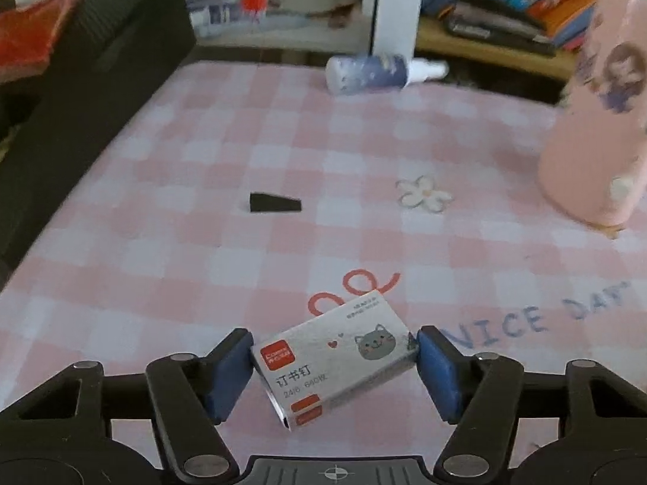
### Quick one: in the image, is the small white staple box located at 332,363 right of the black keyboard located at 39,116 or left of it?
right

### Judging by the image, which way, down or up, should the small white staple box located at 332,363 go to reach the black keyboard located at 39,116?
up

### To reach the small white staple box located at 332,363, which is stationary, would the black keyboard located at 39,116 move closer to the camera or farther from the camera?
closer

